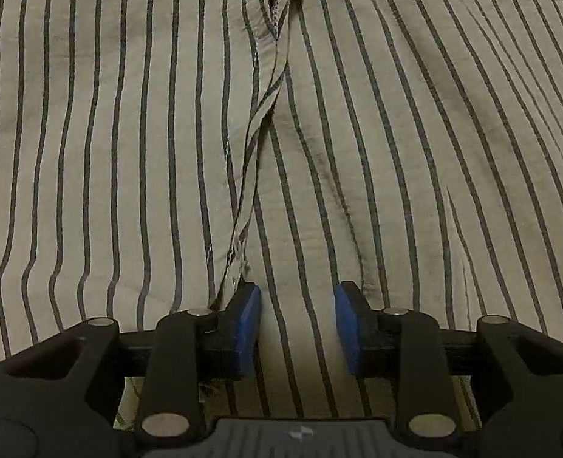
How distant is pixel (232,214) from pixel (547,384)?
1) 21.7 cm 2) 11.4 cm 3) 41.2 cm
2)
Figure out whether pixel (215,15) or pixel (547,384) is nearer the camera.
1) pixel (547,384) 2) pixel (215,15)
1)
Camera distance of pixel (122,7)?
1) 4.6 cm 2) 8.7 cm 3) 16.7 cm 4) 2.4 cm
3)
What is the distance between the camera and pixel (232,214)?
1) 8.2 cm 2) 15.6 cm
2)
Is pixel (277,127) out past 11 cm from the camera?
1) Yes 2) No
1)
